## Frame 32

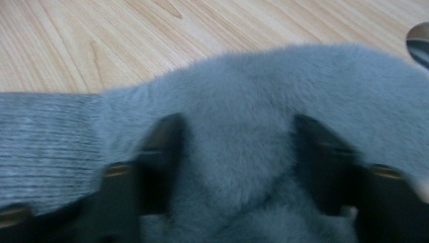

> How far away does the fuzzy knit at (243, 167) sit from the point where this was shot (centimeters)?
Close to 9.2cm.
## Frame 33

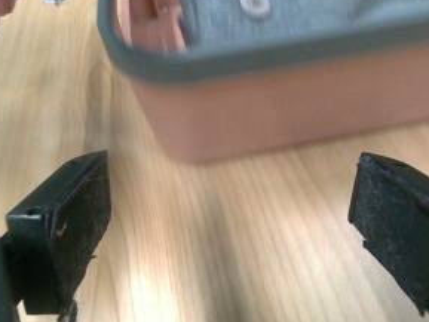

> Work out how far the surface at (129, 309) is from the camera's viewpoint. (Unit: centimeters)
15.5cm from the camera.
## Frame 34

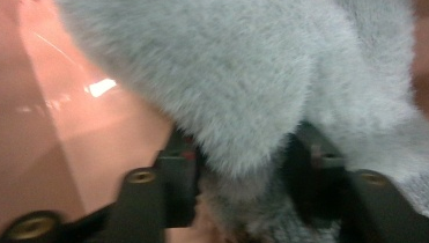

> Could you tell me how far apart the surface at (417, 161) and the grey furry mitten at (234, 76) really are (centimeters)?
I get 10.7cm.
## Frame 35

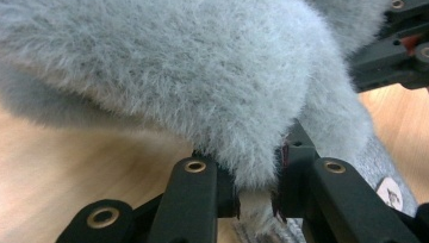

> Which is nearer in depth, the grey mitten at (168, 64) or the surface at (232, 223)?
The grey mitten at (168, 64) is nearer.
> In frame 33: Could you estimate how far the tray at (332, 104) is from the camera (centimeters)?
16.9cm or so.
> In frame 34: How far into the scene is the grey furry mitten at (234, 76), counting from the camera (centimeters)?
Its depth is about 9.3cm.
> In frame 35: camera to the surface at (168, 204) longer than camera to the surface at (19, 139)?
No.
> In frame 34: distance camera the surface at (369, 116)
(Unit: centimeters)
It's about 12.5cm away.
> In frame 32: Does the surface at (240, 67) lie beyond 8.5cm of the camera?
Yes.
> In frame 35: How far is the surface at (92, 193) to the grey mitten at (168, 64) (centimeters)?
Roughly 12.7cm in a straight line.
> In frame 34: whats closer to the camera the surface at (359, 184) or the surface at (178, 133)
The surface at (359, 184) is in front.
